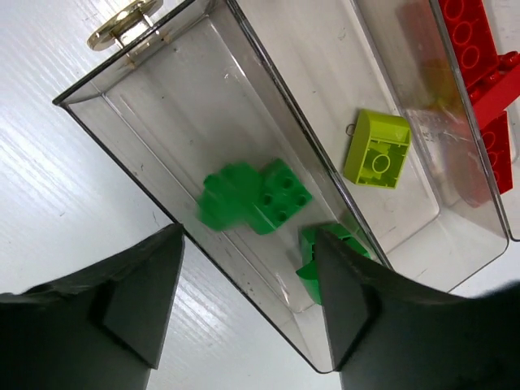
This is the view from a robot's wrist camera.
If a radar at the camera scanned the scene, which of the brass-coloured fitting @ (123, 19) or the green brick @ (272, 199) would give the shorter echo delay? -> the brass-coloured fitting
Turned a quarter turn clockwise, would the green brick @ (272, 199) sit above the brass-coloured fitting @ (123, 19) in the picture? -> no
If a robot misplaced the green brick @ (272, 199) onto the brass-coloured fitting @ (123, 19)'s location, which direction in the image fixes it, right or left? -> right
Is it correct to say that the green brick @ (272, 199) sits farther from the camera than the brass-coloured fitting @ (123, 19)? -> yes
